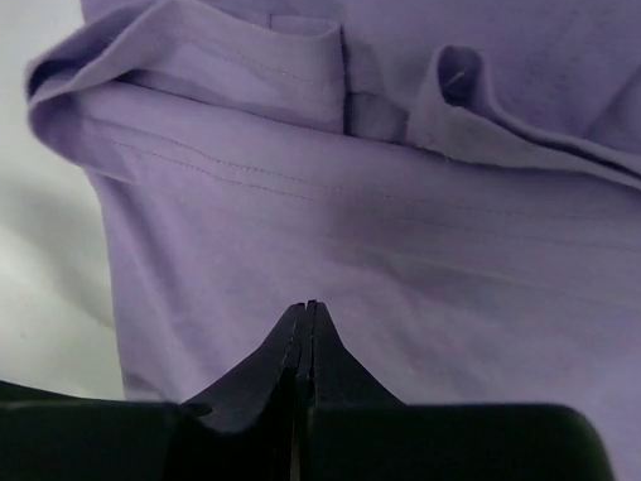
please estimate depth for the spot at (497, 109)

Roughly 12.8 cm.

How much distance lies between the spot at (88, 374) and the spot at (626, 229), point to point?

That's roughly 32.4 cm.

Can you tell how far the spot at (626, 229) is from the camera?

The spot at (626, 229) sits about 12.5 cm away.

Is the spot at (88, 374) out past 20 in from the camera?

nope

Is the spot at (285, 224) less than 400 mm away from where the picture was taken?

yep

